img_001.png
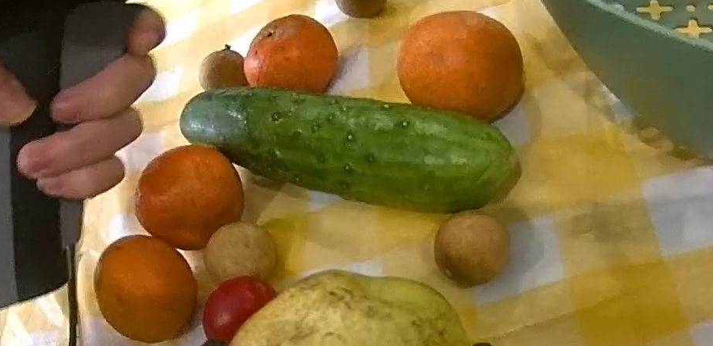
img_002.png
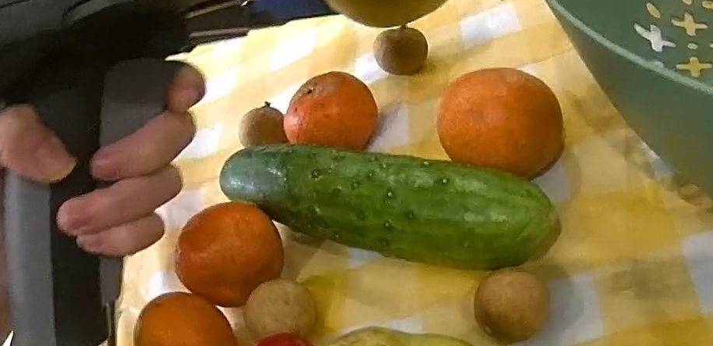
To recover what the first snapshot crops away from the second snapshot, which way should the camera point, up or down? up
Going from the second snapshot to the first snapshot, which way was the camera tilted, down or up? down
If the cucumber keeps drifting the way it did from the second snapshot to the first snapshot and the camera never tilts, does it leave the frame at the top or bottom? top
